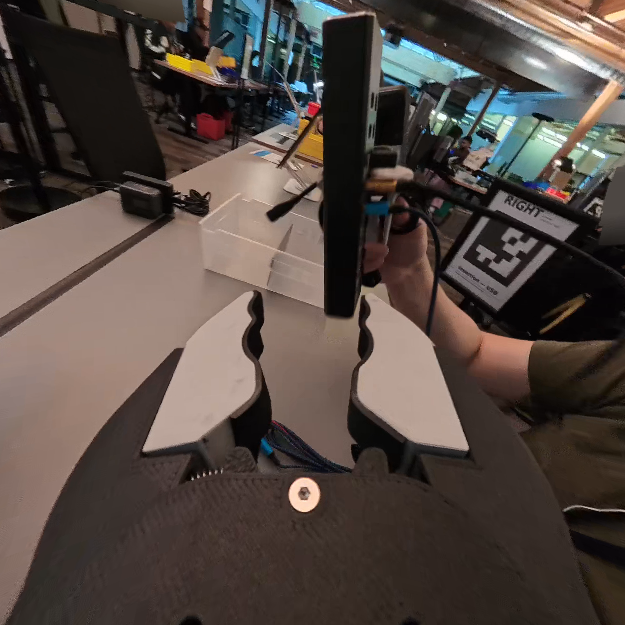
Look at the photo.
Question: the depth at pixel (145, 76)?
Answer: 11.7 feet

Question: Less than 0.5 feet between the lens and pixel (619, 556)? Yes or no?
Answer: no

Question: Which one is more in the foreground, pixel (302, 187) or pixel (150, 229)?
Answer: pixel (150, 229)

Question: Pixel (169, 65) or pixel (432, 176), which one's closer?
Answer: pixel (169, 65)

